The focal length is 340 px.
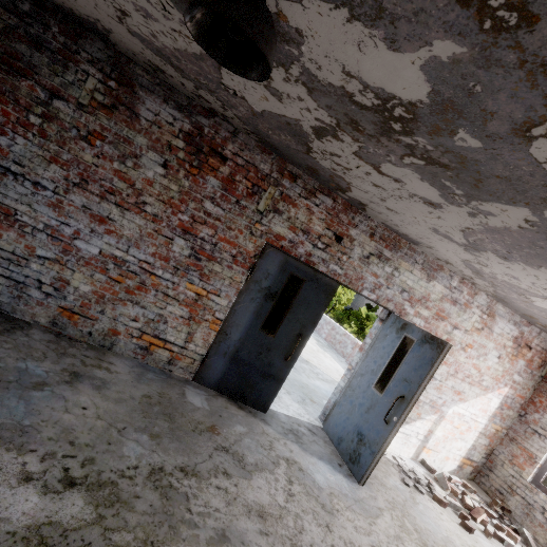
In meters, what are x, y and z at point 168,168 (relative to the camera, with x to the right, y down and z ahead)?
(-1.24, -1.23, 4.00)

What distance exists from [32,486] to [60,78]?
377 cm

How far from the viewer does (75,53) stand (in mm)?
3526

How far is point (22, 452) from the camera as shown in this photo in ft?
7.59

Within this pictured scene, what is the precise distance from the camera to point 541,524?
5648 mm

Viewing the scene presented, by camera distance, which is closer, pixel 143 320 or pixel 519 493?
pixel 143 320

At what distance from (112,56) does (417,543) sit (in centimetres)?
635

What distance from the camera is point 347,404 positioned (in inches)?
204

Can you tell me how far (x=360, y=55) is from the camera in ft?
5.84

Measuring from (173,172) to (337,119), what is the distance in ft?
7.22

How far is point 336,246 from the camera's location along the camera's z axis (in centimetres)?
482

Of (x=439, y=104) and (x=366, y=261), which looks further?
(x=366, y=261)

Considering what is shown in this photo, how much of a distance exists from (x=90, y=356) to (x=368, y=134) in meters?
3.75

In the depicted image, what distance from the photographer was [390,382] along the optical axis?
4689mm

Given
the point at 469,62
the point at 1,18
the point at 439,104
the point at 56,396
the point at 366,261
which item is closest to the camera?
the point at 469,62

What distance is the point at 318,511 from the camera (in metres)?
3.41

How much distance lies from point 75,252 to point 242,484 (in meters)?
3.14

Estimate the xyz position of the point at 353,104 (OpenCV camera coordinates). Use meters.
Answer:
(0.51, -1.09, 2.25)

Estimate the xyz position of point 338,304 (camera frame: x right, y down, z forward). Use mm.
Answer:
(9159, 4514, 48203)

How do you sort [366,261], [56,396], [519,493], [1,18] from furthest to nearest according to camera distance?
[519,493]
[366,261]
[1,18]
[56,396]

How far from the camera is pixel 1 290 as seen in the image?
12.4 ft

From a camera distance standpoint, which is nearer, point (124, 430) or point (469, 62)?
point (469, 62)

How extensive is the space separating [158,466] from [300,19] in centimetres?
336
